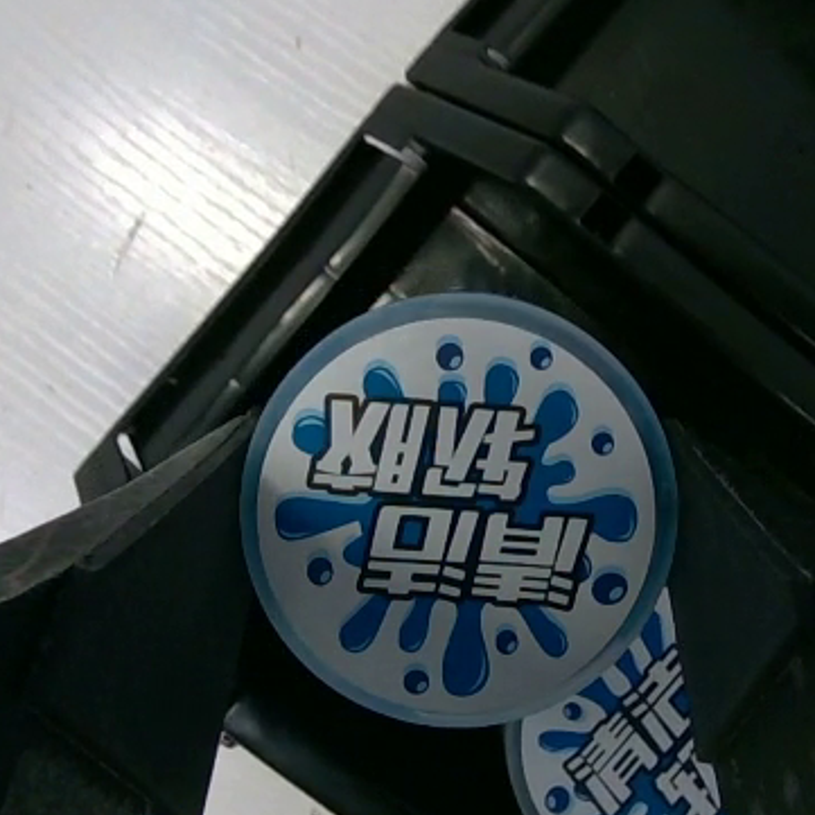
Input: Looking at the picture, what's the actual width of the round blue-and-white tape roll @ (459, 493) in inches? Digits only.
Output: 2.4
